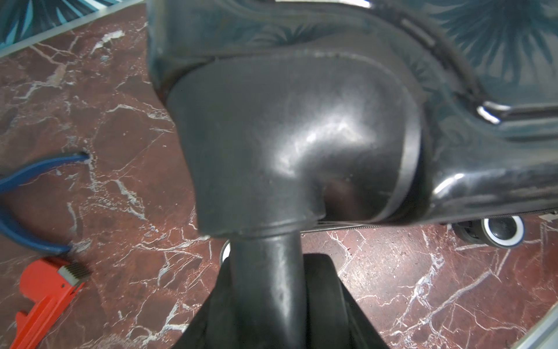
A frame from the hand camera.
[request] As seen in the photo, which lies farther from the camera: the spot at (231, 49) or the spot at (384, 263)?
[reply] spot at (384, 263)
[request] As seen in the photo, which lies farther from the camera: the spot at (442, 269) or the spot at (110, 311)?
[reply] spot at (442, 269)
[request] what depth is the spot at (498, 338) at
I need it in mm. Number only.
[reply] 276
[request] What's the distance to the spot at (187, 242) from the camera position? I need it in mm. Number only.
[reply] 265
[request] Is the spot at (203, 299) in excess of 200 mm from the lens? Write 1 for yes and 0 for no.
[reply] 1
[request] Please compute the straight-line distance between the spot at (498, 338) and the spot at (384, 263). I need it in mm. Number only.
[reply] 186
